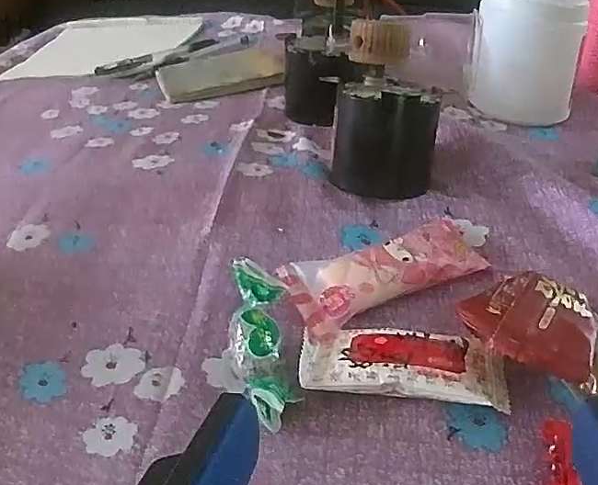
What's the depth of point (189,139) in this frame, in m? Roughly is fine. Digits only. 0.38
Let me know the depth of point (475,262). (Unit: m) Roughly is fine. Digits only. 0.25
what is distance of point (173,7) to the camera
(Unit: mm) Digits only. 1511
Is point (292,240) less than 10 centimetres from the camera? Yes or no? No
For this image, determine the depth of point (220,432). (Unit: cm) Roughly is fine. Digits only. 10
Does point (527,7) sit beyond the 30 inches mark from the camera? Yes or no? No
